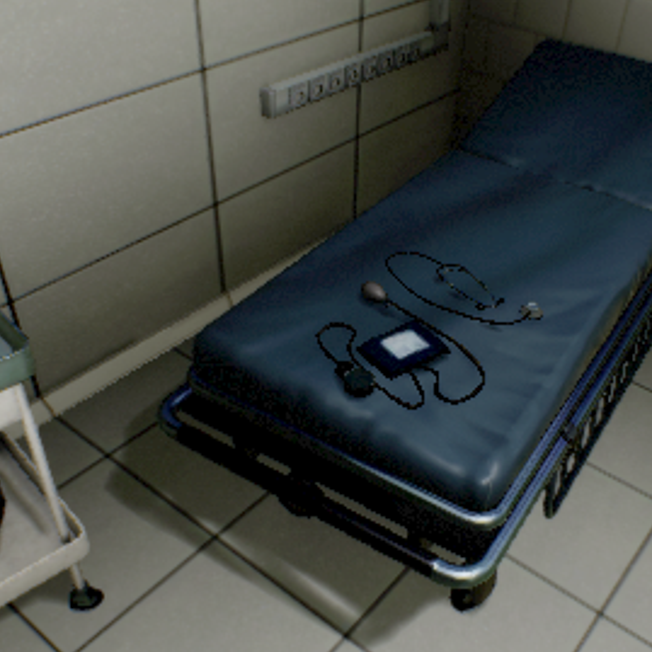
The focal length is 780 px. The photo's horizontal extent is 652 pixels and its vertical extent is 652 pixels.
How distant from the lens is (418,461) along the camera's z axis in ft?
4.84

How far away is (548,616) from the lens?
207 centimetres

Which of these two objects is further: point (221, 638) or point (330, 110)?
point (330, 110)

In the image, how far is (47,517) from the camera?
6.72 ft

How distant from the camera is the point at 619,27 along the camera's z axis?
320 cm

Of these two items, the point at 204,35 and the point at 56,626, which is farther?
the point at 204,35

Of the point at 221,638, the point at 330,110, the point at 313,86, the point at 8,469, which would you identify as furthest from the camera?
the point at 330,110

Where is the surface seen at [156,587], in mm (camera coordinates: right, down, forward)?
(-460, 725, 2161)

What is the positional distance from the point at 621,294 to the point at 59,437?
1.83m

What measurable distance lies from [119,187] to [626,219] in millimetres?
1558

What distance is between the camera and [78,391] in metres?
2.73

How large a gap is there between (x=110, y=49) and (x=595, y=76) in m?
1.60

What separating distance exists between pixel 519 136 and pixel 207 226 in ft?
3.82

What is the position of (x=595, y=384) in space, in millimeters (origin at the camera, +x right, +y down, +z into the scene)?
(668, 145, 1859)

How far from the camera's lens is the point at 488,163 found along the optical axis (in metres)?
2.43

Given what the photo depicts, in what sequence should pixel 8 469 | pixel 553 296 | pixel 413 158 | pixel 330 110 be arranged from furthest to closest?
pixel 413 158 → pixel 330 110 → pixel 8 469 → pixel 553 296

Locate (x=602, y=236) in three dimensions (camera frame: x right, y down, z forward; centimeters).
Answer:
(77, -25, 210)

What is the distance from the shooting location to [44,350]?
258 centimetres

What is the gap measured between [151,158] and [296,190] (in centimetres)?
77

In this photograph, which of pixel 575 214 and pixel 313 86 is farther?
pixel 313 86

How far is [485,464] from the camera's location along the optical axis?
1419 millimetres

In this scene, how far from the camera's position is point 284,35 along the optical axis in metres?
2.81

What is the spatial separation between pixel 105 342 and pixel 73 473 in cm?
49
